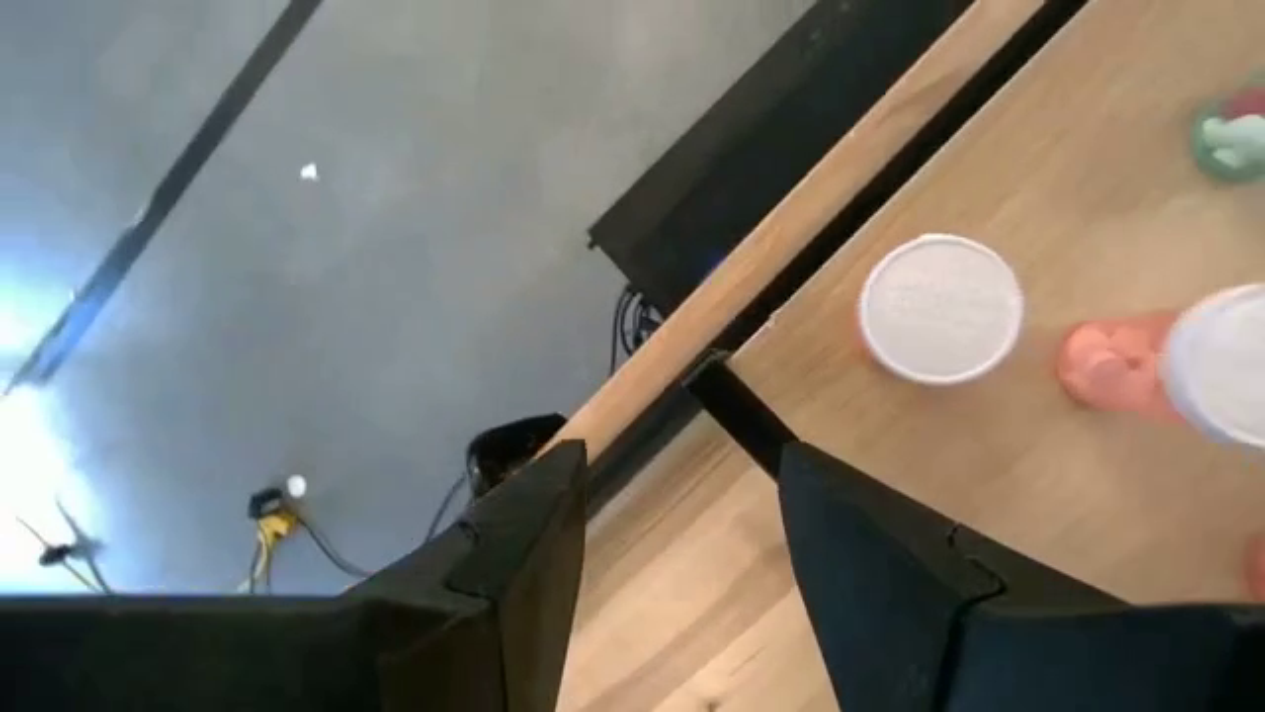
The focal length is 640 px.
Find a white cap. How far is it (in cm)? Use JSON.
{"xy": [1214, 349], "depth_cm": 10.0}
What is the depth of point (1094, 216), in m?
0.154
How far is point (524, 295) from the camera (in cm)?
122.9
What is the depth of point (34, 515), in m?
1.664
